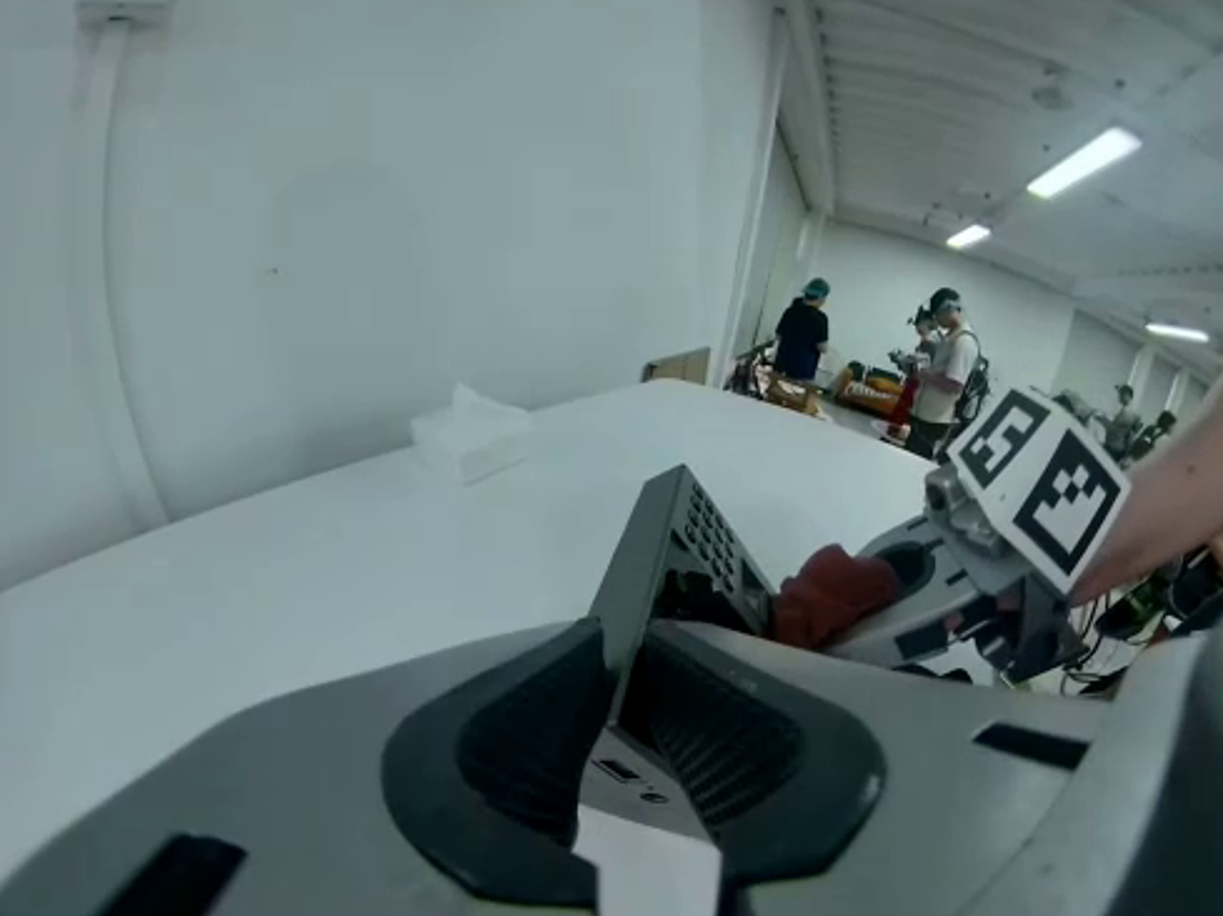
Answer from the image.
Q1. How wide is the small white box @ (x=468, y=441), for grasping purposes?
A1. 12.0 cm

Q2. Distance from camera: which is greater, the small white box @ (x=468, y=441) or the red cloth @ (x=841, y=589)?
A2. the small white box

